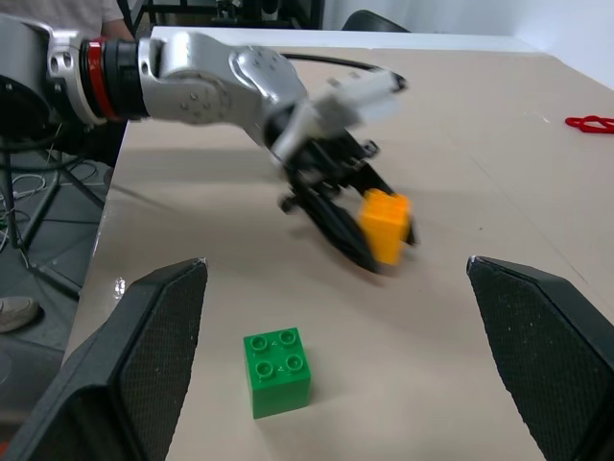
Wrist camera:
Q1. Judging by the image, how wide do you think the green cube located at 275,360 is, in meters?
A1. 0.031 m

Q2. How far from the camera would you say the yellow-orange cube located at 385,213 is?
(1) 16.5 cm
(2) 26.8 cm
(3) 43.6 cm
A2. (2)

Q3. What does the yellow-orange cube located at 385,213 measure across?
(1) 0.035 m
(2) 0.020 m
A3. (1)

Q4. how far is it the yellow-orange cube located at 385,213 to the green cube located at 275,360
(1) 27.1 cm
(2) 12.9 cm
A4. (2)

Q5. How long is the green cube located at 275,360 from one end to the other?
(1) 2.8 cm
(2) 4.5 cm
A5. (2)

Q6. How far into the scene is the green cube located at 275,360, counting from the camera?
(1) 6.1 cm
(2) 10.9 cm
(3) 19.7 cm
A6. (3)

